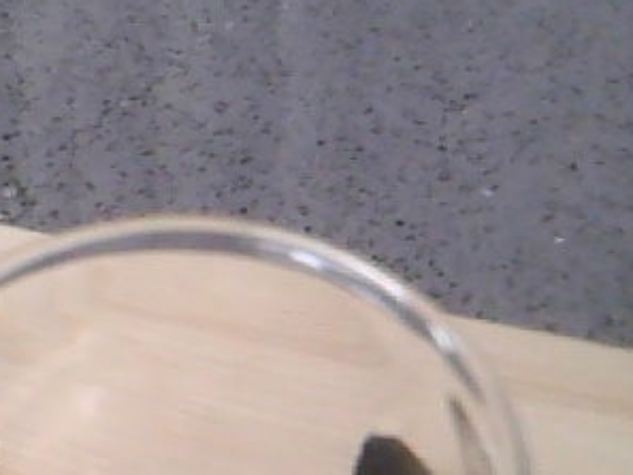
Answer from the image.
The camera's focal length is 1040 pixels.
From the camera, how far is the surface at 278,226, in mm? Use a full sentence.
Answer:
The surface at 278,226 is at a depth of 233 millimeters.
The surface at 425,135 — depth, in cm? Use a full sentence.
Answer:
Looking through the camera, the surface at 425,135 is about 26.8 centimeters away.
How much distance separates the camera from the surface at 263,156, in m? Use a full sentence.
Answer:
The range from the camera to the surface at 263,156 is 0.257 meters.
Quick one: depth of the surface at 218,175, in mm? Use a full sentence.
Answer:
The surface at 218,175 has a depth from the camera of 249 millimeters.
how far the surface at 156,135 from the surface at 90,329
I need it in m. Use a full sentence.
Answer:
From the surface at 156,135 to the surface at 90,329 it is 0.174 meters.
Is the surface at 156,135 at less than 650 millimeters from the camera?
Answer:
Yes.
